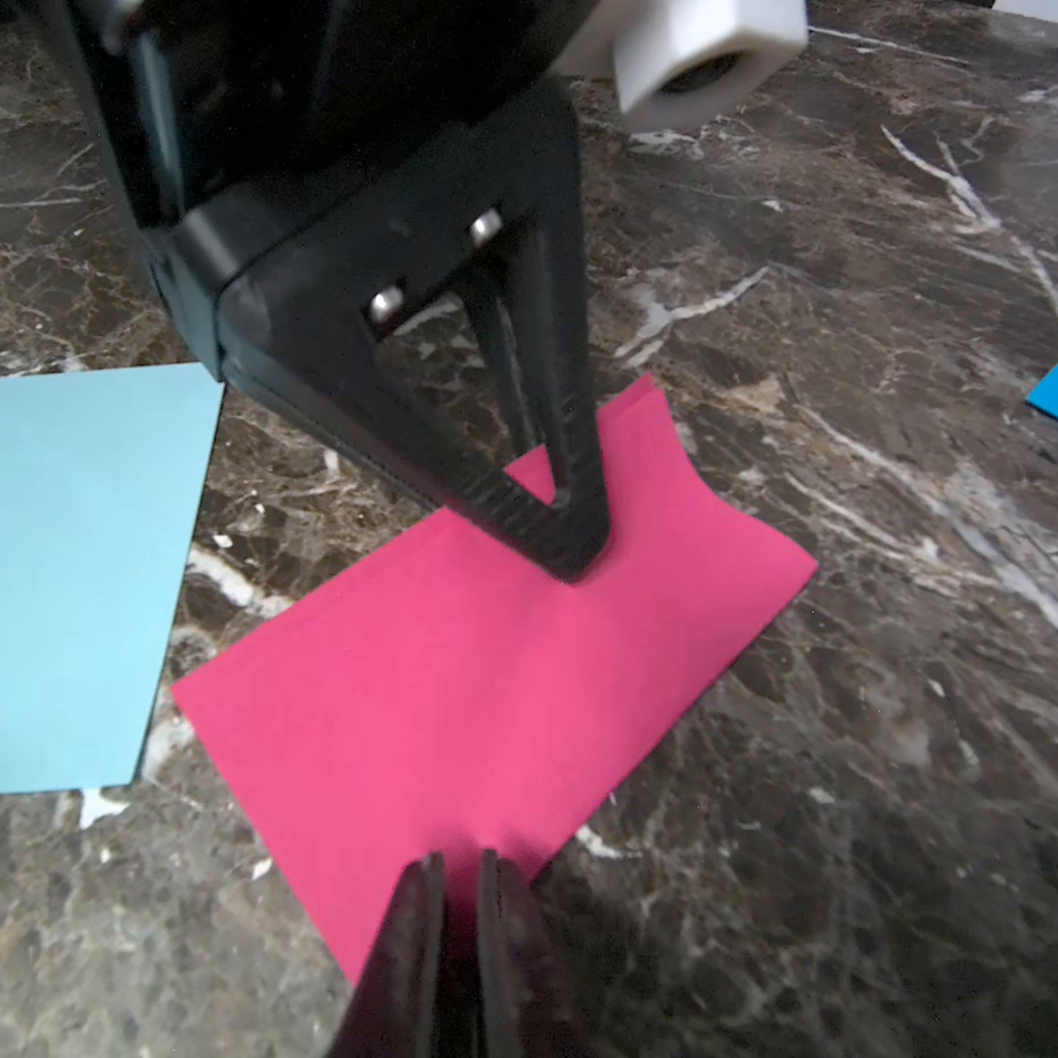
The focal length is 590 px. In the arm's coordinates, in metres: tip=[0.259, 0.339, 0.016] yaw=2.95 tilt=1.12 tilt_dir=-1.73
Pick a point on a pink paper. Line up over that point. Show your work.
Pink paper: at (437, 715)
Where the gripper would land: (458, 891)
Error right in the image: about -0.003 m
Error up in the image: about 0.027 m
Image right, in the arm's axes = (cos(yaw), sin(yaw)) = (cos(2.95), sin(2.95)) = (-0.982, 0.190)
Image up, in the arm's axes = (-sin(yaw), cos(yaw)) = (-0.190, -0.982)
Move = error right * image right + error up * image up = -0.003 * (-0.982, 0.190) + 0.027 * (-0.190, -0.982) = (-0.002, -0.027) m
Goal = tip + move = (0.259, 0.339) + (-0.002, -0.027) = (0.257, 0.312) m
Distance to move = sqrt((-0.002)^2 + (-0.027)^2) = 0.027 m
Lined up before moving (within 0.02 m)? 0.027 >= 0.02, so no
